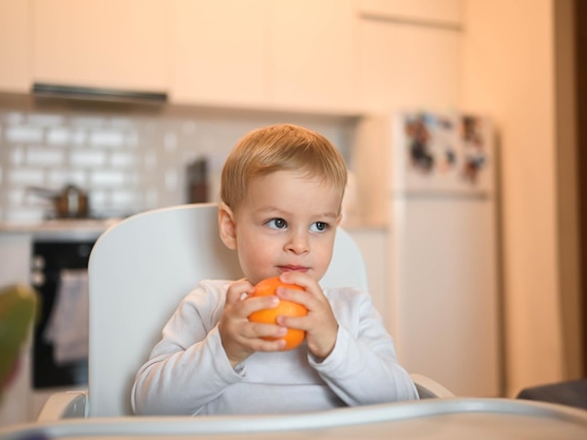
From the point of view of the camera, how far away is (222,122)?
136 inches

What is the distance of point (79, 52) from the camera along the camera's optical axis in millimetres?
2836

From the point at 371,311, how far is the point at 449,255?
7.29 feet

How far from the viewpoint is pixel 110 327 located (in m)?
0.99

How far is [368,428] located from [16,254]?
222 cm

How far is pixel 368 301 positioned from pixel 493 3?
284 cm

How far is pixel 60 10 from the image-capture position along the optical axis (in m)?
2.82

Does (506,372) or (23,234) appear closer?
(23,234)

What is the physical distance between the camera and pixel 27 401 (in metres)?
2.44

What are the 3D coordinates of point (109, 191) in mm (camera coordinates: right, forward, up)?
(-993, 3240, 154)

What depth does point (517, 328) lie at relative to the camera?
3.13 m

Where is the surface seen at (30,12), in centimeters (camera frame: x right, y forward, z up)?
(-122, 277, 96)

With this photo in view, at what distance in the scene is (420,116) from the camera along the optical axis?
305 centimetres

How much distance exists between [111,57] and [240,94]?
0.65 meters

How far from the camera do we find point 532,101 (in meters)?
3.03

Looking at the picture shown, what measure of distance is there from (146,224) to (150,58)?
2.09 m

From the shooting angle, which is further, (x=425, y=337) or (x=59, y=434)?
(x=425, y=337)

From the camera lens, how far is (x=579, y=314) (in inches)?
110

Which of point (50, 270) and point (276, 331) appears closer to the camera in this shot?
point (276, 331)

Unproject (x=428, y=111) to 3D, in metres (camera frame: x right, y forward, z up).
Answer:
(0.69, 3.11, 0.56)

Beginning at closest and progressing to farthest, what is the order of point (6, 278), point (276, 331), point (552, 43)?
point (276, 331) < point (6, 278) < point (552, 43)

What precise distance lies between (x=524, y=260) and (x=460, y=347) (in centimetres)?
55

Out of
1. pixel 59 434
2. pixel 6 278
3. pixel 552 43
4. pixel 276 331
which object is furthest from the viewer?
pixel 552 43
